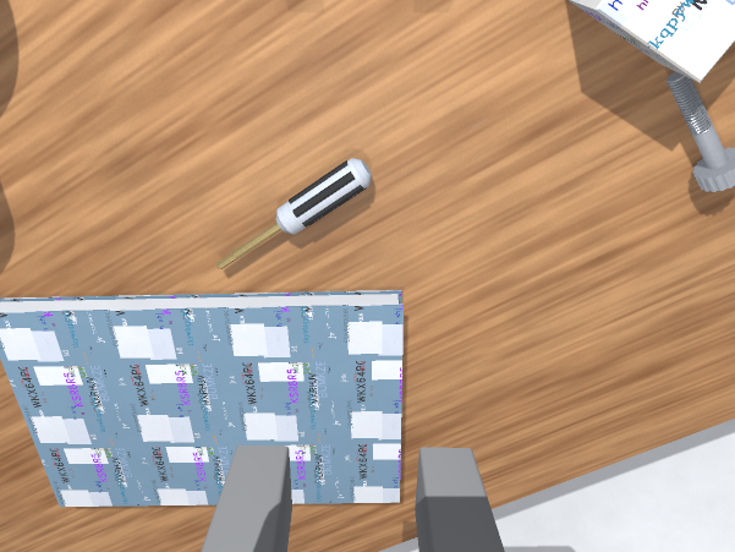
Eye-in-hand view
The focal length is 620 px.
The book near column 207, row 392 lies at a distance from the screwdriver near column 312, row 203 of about 11.8 cm.
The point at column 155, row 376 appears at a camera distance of 30.4 cm.
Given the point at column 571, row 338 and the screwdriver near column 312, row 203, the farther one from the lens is the point at column 571, row 338.
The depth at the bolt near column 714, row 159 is 25.3 cm.
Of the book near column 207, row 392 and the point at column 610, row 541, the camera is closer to the book near column 207, row 392.
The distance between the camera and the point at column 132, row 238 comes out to 28.1 cm.
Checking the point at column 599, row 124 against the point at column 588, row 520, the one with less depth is the point at column 599, row 124.
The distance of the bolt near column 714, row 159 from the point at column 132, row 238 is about 25.1 cm.
